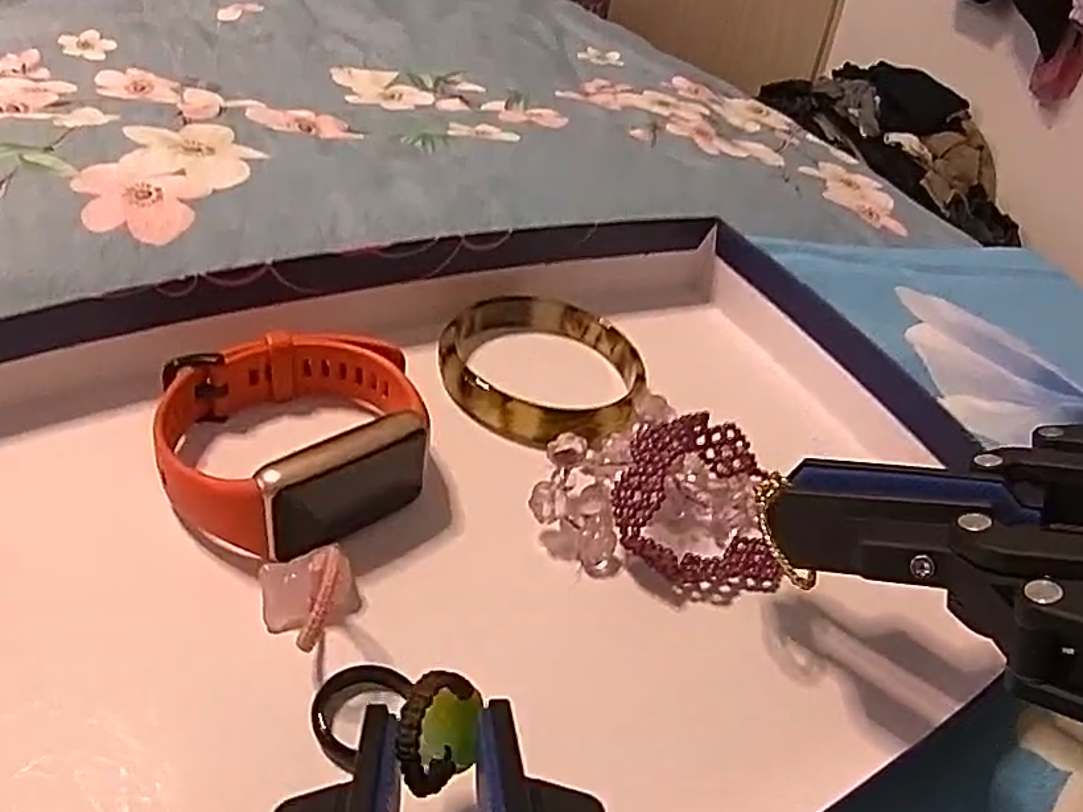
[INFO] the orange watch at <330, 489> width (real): 2.4 inches
